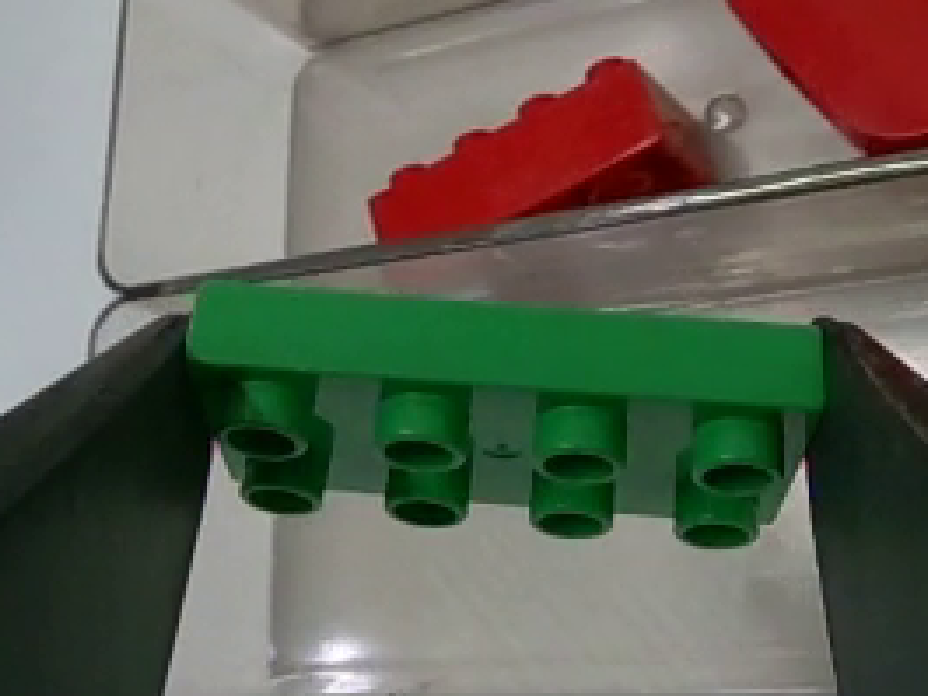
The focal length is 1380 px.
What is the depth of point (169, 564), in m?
0.130
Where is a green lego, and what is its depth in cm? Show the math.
Pixel: (446, 407)
Edge pixels: (201, 394), (801, 439)
Apparent size = sqrt((801 - 201)^2 + (439 - 394)^2) = 602 px
Physical size ≈ 6.1 cm
Depth = focal length * physical size / apparent size = 1380 * 6.1 / 602 = 14.0 cm
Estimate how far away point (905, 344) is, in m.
0.258
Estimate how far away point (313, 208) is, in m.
0.331
